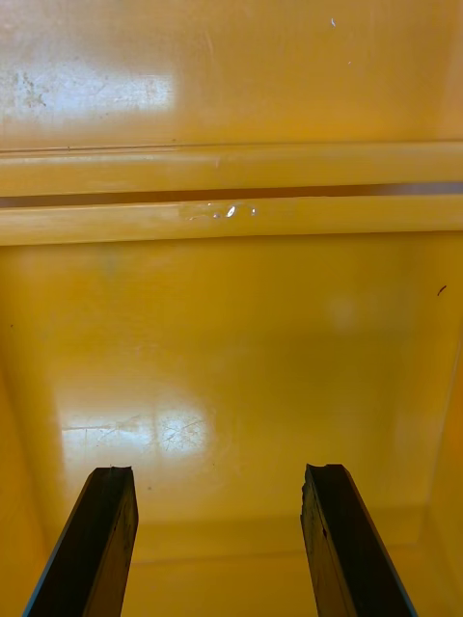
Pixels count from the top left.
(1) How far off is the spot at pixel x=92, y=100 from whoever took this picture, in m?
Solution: It's about 0.194 m away.
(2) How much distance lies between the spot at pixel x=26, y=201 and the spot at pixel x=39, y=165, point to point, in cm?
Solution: I'd say 1.6 cm.
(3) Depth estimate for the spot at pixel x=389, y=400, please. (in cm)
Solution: Close to 26.1 cm.
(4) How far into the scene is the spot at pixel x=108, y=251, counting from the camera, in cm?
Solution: I'd say 21.9 cm.
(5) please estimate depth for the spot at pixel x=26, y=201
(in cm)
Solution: Estimated at 15.0 cm.
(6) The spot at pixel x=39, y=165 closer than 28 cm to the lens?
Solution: Yes
